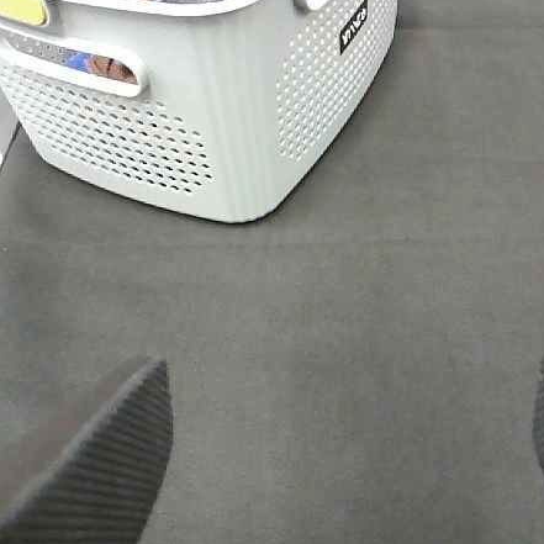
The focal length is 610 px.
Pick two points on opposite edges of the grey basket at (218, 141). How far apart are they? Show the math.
Actual size ≈ 29.4 cm
Edge pixels: (5, 94), (364, 94)
Apparent size = 364 - 5 = 359 px
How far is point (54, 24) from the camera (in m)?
0.365
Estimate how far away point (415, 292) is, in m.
0.445
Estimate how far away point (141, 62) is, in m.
0.368
